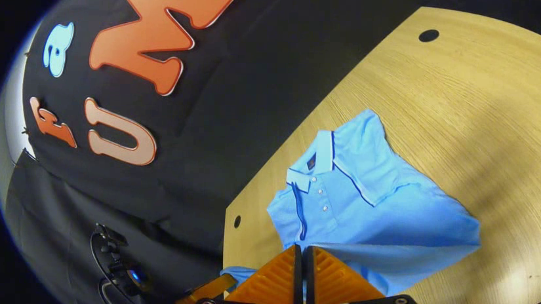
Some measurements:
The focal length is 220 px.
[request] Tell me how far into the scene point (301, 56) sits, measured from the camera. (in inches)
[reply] Estimated at 18 in.
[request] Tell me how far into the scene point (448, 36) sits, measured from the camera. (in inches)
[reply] Estimated at 9 in.
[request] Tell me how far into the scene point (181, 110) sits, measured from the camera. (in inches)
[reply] Estimated at 21 in.
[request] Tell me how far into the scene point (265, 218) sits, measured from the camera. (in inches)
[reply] Estimated at 21 in.
